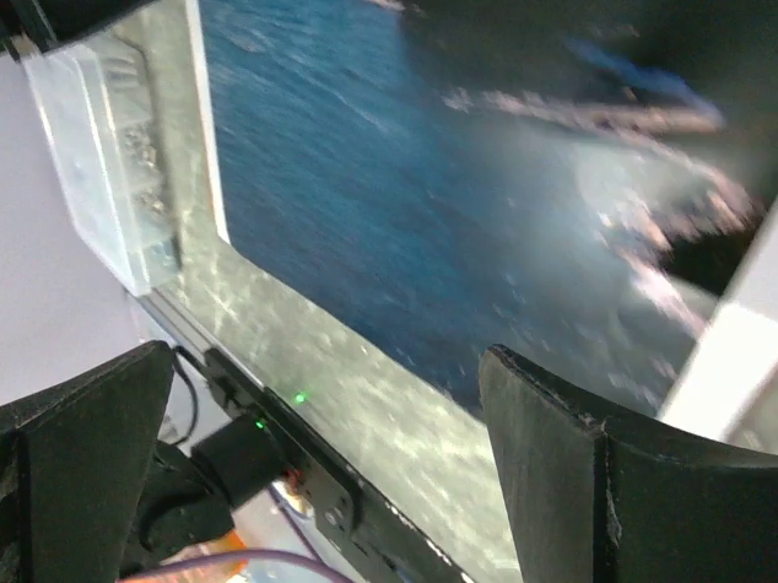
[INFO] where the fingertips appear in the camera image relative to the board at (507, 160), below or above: below
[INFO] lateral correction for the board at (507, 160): right
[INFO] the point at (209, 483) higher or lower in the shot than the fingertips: lower
